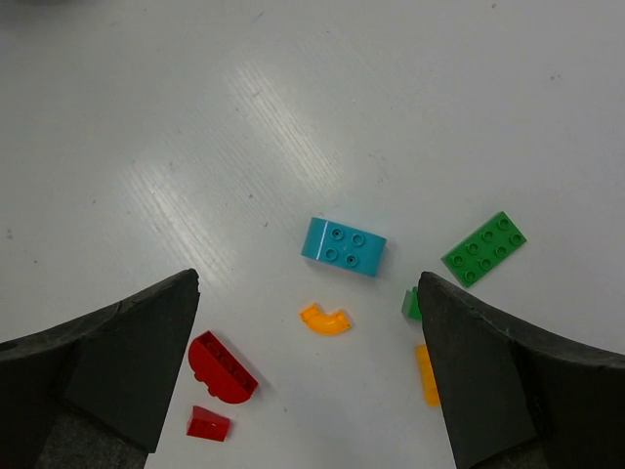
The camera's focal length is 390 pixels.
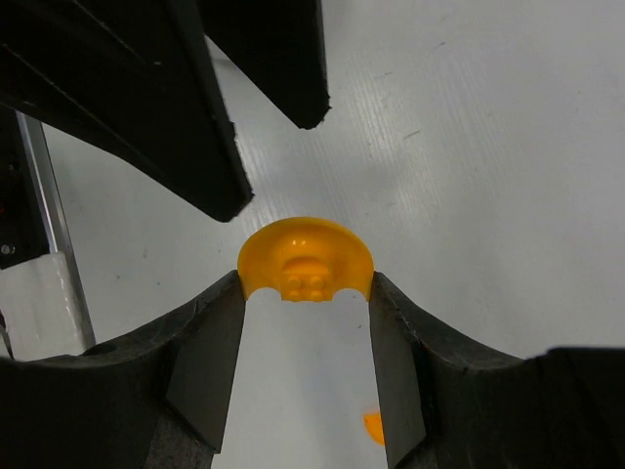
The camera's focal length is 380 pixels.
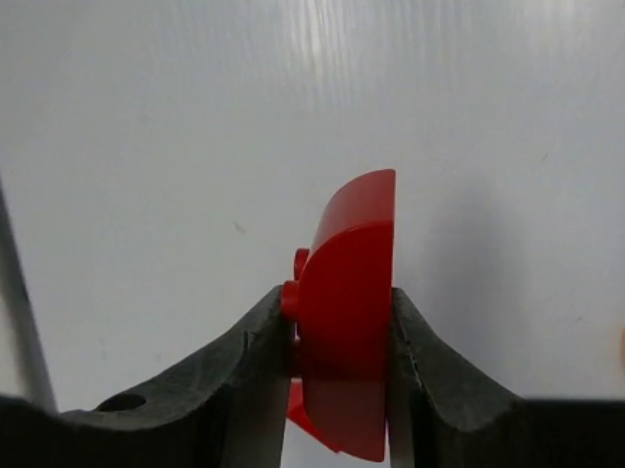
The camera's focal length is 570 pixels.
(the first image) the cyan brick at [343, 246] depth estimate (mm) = 289
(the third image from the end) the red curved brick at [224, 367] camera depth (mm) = 299
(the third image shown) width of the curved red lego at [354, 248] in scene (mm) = 24
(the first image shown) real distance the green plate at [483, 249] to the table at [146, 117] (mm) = 313
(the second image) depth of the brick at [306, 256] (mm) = 130
